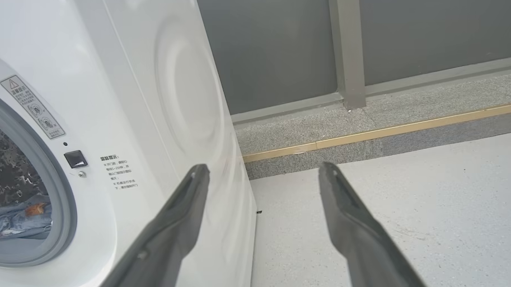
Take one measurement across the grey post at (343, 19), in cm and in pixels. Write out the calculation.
Actual span ≈ 10.4 cm
Endpoints: (331, 20), (360, 18)
Span in pixels = √((360 − 331)² + (20 − 18)²) = 29 px
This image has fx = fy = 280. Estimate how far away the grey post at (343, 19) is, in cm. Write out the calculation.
Distance from the camera = focal length × actual span ÷ span in pixels = 280 × 10.4 ÷ 29 = 100.4 cm
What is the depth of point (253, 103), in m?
1.214
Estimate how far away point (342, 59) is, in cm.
107.5
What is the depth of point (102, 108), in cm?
29.2
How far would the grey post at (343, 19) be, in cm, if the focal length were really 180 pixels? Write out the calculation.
Distance from the camera = focal length × actual span ÷ span in pixels = 180 × 10.4 ÷ 29 = 64.6 cm
